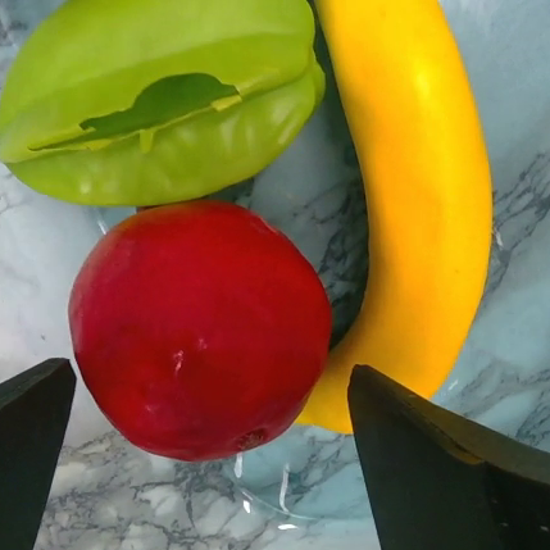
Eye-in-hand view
A horizontal line sweeps down the photo from the top edge. Which of the bright red fruit @ (200,313) or the banana does it touch first?
the banana
Which edge of the image, right or left, should be trimmed inward to remove the bright red fruit @ (200,313) while keeping the banana?
left
Ranking the objects by how close they appear to the image's bottom edge, closest first, does the banana rank above the bright red fruit @ (200,313)?
no
Suppose each object is pasted where the other one was. Is the bright red fruit @ (200,313) now to the left or right of the banana?
right
